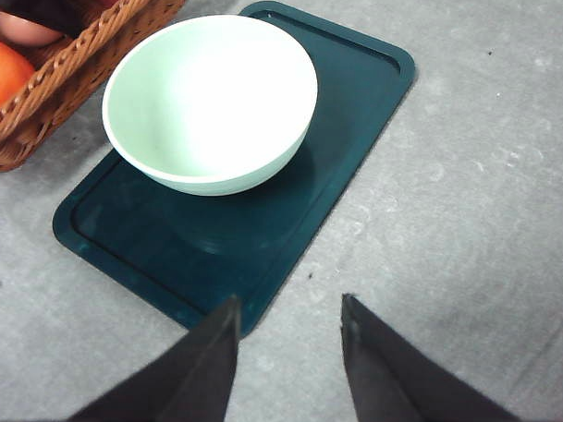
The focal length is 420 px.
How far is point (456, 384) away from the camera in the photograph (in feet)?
0.251

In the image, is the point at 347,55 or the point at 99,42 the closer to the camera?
the point at 99,42

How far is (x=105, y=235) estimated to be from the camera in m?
0.291

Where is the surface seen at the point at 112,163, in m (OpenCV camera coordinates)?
(-0.127, -0.035, 0.317)

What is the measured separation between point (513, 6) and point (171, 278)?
0.366 m

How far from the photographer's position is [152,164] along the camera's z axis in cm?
27.1

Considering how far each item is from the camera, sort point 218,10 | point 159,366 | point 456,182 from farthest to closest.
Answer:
1. point 218,10
2. point 456,182
3. point 159,366

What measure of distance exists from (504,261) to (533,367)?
63mm

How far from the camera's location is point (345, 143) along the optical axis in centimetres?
30.9

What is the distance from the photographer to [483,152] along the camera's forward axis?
30.1 cm

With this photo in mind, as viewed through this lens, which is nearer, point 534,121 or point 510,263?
point 510,263

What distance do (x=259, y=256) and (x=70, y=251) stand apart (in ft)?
0.427

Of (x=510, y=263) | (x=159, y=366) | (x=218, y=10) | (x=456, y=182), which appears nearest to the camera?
(x=159, y=366)

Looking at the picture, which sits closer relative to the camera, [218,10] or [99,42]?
[99,42]

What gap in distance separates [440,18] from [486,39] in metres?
0.044

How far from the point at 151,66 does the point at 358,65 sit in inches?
6.37

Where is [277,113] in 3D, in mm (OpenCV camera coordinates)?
(-3, -71, 302)

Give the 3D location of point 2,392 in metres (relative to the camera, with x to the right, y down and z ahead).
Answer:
(-0.167, 0.109, 0.253)

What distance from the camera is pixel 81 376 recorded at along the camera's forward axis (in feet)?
0.834

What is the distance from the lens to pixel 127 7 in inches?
12.16

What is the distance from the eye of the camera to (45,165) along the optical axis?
1.064 ft

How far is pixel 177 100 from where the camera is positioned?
309 mm

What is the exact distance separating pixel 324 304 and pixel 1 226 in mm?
236
